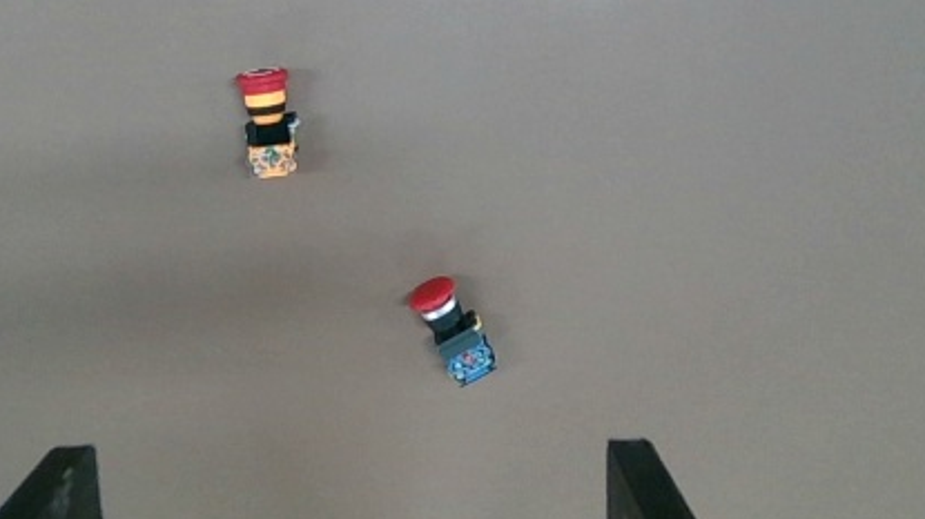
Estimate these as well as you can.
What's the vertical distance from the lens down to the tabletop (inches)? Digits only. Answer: 25.5
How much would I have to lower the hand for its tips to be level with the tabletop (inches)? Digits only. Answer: 19.5
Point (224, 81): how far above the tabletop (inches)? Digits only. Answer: 0.0
